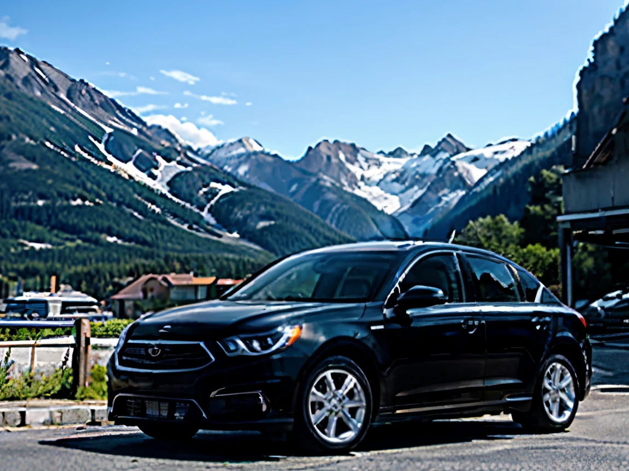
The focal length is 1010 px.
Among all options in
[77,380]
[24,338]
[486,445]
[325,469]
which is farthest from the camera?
[24,338]

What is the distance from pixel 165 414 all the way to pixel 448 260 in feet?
9.74

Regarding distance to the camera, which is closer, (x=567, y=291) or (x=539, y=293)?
(x=539, y=293)

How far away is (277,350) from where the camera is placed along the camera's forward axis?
23.5 feet

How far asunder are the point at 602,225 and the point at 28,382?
19404mm

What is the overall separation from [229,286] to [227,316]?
265 centimetres

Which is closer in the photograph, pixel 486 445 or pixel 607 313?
pixel 486 445

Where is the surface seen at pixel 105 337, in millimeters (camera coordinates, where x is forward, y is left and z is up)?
(38482, 7986, -3885)

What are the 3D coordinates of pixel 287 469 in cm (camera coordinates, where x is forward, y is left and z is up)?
(674, 18, -157)

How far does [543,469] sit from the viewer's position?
7036 millimetres

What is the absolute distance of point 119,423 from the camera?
7737 mm

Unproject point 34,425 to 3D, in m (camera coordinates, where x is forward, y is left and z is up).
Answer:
(9.89, 2.74, -1.86)

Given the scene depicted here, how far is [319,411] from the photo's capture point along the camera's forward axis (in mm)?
7371

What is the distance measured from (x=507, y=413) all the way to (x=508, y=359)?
67cm

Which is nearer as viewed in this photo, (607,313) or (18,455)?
(18,455)

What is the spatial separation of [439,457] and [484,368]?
54.7 inches

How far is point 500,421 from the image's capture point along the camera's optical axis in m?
10.4

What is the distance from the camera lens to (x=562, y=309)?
9.77m

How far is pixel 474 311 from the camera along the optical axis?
342 inches

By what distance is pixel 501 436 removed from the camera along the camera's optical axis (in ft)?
29.5

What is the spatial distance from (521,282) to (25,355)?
9.15 metres

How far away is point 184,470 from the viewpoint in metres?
6.70

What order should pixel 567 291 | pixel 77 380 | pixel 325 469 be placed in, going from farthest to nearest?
pixel 567 291 > pixel 77 380 > pixel 325 469
